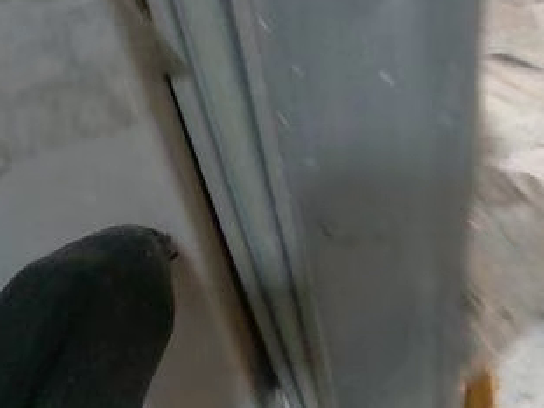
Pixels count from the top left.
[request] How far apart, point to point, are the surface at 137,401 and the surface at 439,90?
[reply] I'd say 5.7cm.
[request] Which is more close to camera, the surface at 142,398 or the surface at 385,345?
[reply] The surface at 142,398 sits closer.
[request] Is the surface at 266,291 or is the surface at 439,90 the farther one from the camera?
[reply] It's the surface at 266,291.
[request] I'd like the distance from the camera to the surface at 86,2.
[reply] That's 8.1cm.
